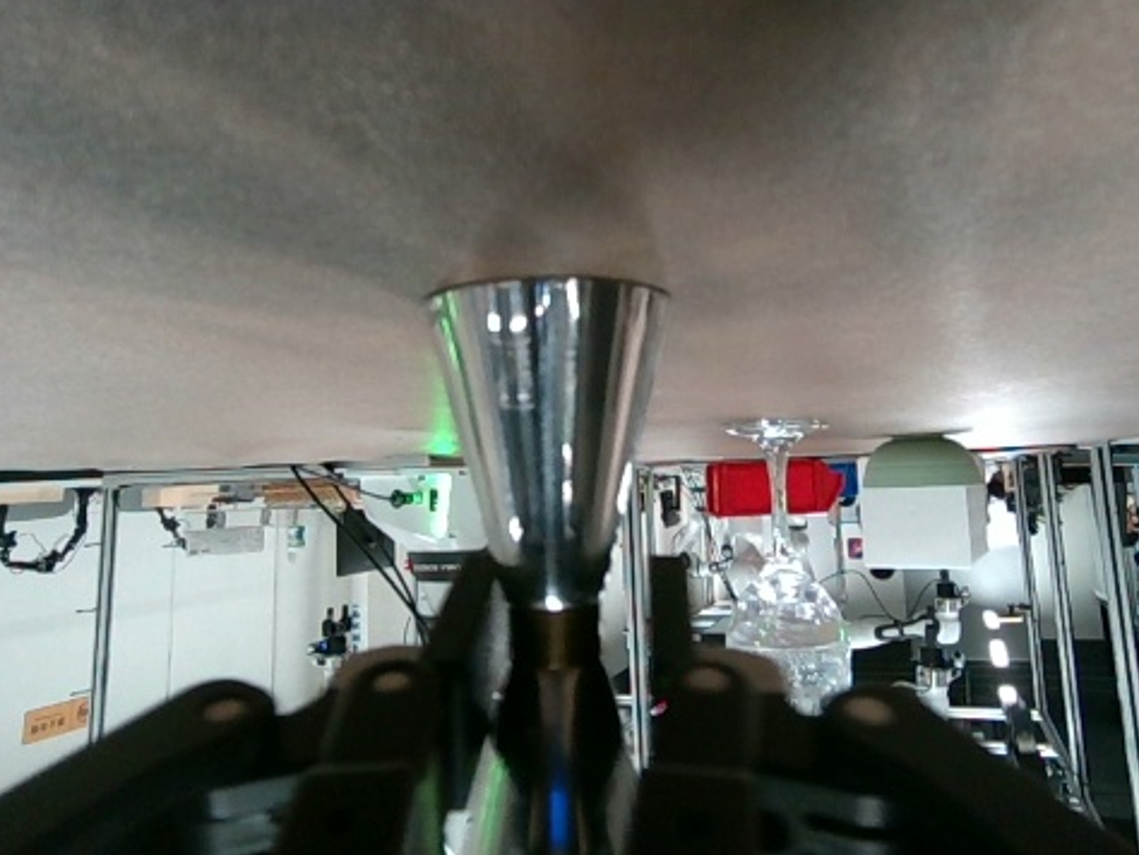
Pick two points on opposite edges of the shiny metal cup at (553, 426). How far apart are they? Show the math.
Physical span ≈ 4.9 cm
Endpoints: (545, 280), (563, 608)
Apparent span = √((563 − 545)² + (608 − 280)²) = 328 px
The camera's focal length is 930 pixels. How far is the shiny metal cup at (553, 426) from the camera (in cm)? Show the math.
Distance = focal length × physical span ÷ apparent span = 930 × 4.9 ÷ 328 = 13.9 cm
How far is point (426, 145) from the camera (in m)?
0.08
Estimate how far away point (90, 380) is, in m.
0.22
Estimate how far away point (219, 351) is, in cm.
18.6
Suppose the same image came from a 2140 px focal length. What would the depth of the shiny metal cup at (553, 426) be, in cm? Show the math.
Distance = focal length × physical span ÷ apparent span = 2140 × 4.9 ÷ 328 = 32.0 cm
